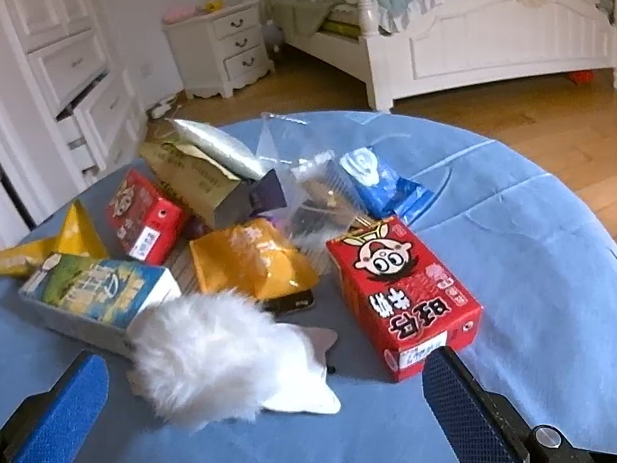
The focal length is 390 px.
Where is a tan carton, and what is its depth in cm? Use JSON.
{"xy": [194, 182], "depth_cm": 28.6}
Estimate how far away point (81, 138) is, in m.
1.110
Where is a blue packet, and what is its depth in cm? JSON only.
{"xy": [383, 188], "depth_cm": 27.7}
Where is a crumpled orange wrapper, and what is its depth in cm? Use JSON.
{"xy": [251, 261], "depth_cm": 23.2}
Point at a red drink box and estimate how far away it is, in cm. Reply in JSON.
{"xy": [402, 295], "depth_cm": 18.2}
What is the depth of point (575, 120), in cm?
132.0
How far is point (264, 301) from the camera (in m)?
0.231
